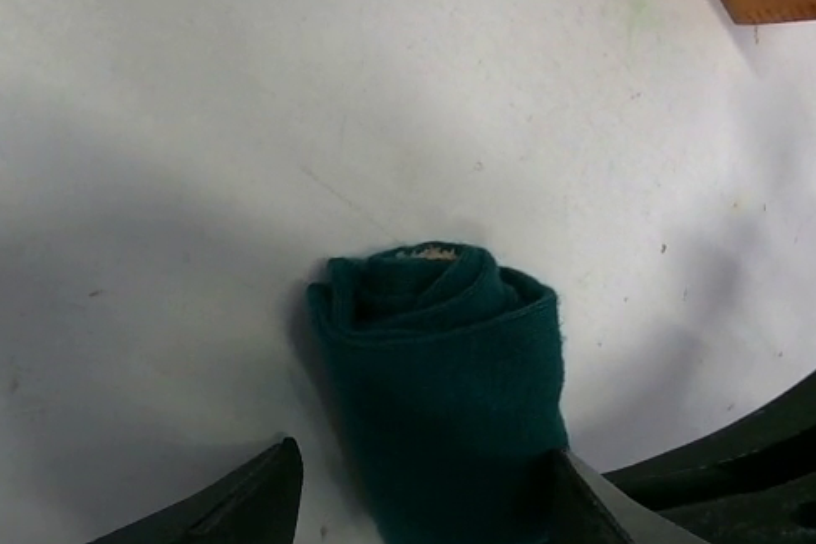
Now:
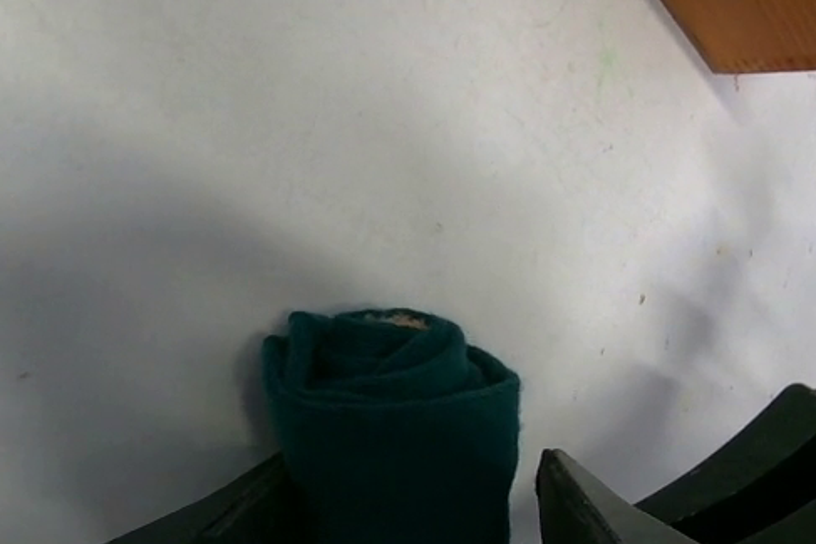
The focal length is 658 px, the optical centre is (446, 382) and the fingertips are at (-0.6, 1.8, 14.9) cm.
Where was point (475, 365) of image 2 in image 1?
[510, 286]
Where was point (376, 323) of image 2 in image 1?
[408, 260]
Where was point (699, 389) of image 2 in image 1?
[716, 339]
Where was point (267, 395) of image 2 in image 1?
[319, 339]
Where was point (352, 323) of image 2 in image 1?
[386, 263]
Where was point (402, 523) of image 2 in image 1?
[457, 443]
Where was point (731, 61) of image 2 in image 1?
[753, 10]
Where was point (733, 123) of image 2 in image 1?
[752, 75]
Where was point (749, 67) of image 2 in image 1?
[771, 17]
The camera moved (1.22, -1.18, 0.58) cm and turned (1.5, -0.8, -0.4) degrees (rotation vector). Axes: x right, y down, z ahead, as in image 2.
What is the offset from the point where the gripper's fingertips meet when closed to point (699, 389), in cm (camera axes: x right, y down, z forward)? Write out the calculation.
Same point in image 1: (716, 339)
Lens distortion: small
With the camera's turn undone = (716, 339) rotated by (-1.5, 0.8, 0.4) degrees = (727, 358)
Shift in y = 358 - 389 = -31 px
Pixels from centre = 358 - 382 = -24 px
Depth = (focal length * move down - pixels from centre * move ahead) / shift = (658 * (-1.18) - (-24) * 0.58) / (-31) = (-776.44 - (-13.92)) / (-31) = -762.52 / (-31) = 24.6 cm
Right of the camera = (x - centre x) * depth / focal length = (699 - 446) * 24.6 / 658 = 9.5 cm
Down from the camera = (y - centre y) * depth / focal length = (389 - 382) * 24.6 / 658 = 0.3 cm
From the fingertips = (right, down, depth) - fingertips = (9.5, 0.3, 24.6) - (-0.6, 1.8, 14.9) = (10.1, -1.5, 9.7) cm
Would the fingertips close on that exact spot? no
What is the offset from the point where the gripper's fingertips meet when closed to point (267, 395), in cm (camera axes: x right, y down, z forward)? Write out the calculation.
Same point in image 1: (319, 339)
Lens distortion: small
With the camera's turn undone = (319, 339) rotated by (-1.5, 0.8, 0.4) degrees = (329, 356)
Shift in x = 329 - 267 = 62 px
Pixels from centre = 329 - 446 = -117 px
Depth = (focal length * move right - pixels from centre * move ahead) / shift = (658 * 1.22 - (-117) * 0.58) / 62 = (802.76 - (-67.86)) / 62 = 870.62 / 62 = 14.0 cm
Right of the camera = (x - centre x) * depth / focal length = (267 - 446) * 14.0 / 658 = -3.8 cm
Down from the camera = (y - centre y) * depth / focal length = (395 - 382) * 14.0 / 658 = 0.3 cm
From the fingertips = (right, down, depth) - fingertips = (-3.8, 0.3, 14.0) - (-0.6, 1.8, 14.9) = (-3.2, -1.5, -0.9) cm
Would the fingertips close on that exact spot? maybe
